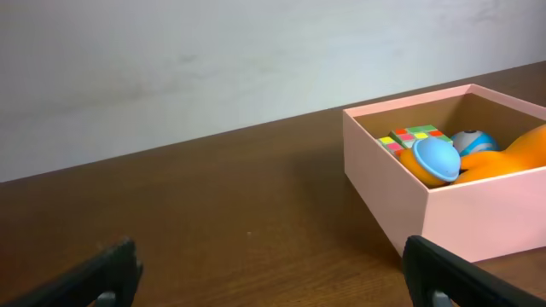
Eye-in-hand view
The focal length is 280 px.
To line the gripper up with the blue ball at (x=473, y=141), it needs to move 24.5 centimeters right.
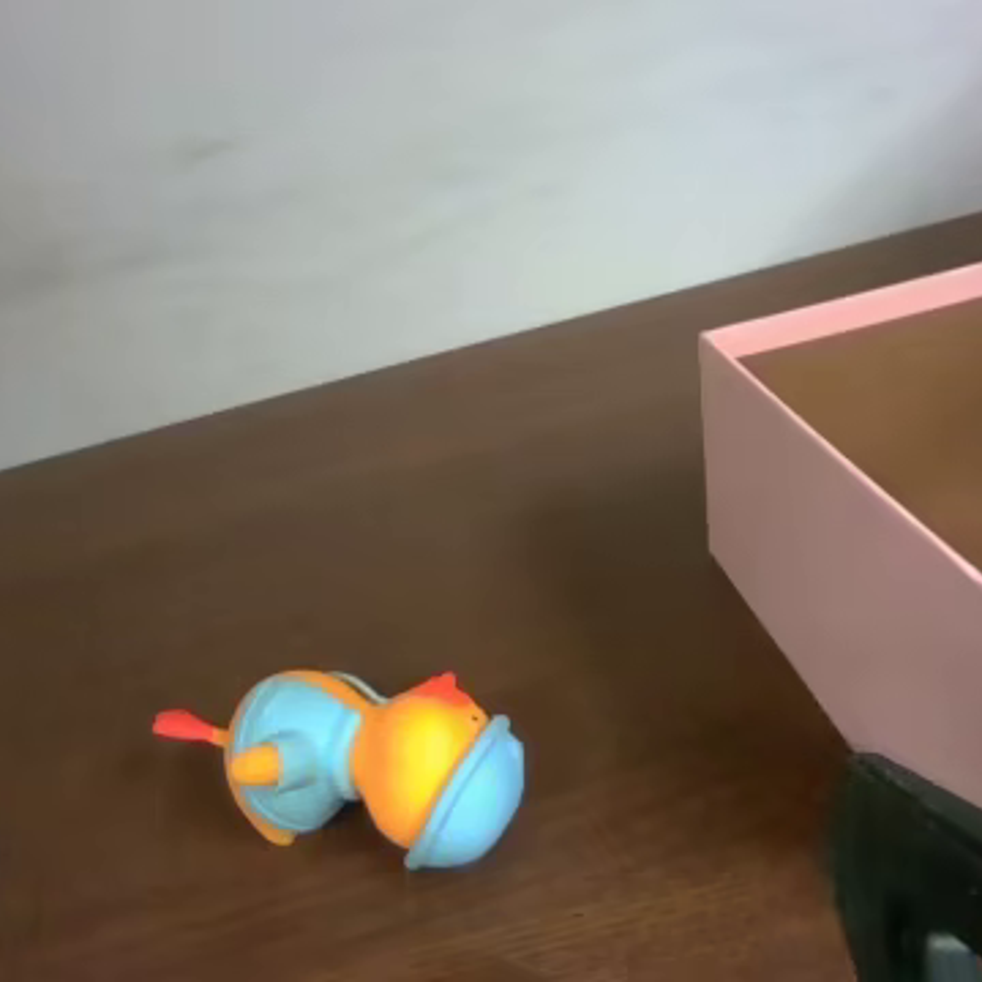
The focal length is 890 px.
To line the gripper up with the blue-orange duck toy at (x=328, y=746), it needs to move 2.6 centimeters left.
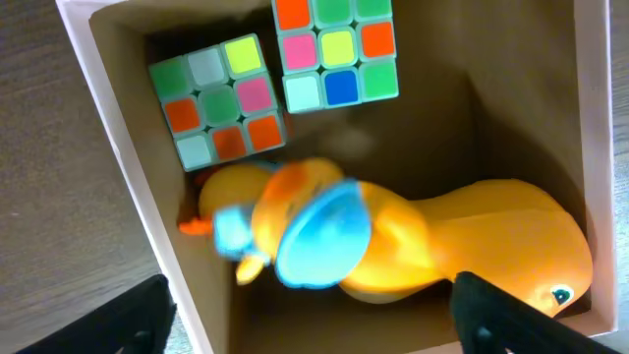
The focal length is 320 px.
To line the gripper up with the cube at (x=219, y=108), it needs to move 4.8 centimeters left.
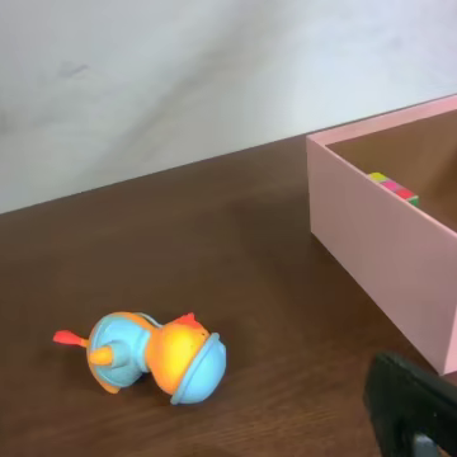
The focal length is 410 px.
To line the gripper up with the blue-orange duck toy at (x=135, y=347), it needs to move 2.6 centimeters left.
